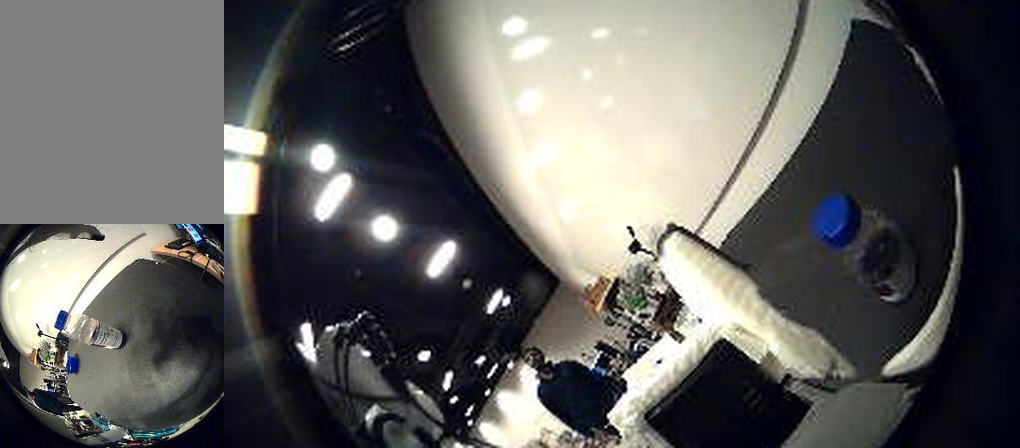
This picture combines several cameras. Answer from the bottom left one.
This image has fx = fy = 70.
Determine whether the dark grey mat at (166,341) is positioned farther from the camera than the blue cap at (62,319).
Yes.
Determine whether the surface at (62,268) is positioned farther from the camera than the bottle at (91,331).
Yes.
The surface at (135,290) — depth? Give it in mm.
Depth: 259 millimeters.
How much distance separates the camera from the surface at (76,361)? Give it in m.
Maybe 0.504 meters.
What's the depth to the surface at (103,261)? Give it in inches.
Estimated at 14.6 inches.
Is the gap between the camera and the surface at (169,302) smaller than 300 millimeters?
Yes.
